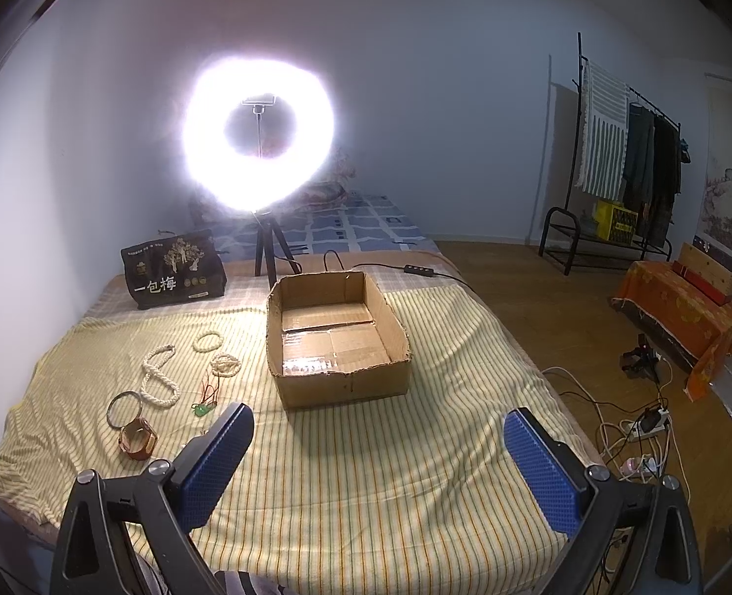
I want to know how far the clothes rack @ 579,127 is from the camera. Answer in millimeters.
1335 millimeters
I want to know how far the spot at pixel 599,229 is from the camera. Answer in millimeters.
1630 millimeters
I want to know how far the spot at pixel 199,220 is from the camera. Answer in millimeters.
1249 millimeters
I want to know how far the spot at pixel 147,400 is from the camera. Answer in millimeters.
340 millimeters
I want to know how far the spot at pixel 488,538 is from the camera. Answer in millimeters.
201 millimeters
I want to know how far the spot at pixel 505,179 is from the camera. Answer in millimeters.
1851 millimeters
